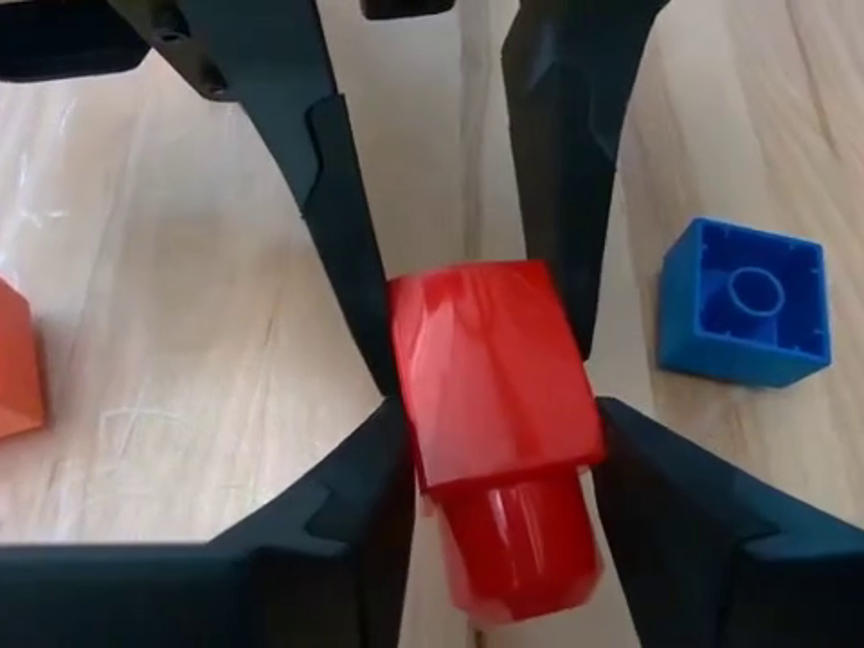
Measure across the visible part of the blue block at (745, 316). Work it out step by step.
True size: about 3.6 cm
Opposite edges: (733, 380), (762, 232)
Size in pixels = sqrt((762 - 733)^2 + (380 - 232)^2) = 151 px
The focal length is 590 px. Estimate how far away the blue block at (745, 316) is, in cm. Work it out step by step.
Distance = focal length * true size / size in pixels = 590 * 3.6 / 151 = 14.1 cm
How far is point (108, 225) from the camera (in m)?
0.150
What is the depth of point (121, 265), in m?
0.145
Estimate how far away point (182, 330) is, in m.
0.140
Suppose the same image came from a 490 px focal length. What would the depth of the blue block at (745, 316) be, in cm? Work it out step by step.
Distance = focal length * true size / size in pixels = 490 * 3.6 / 151 = 11.7 cm
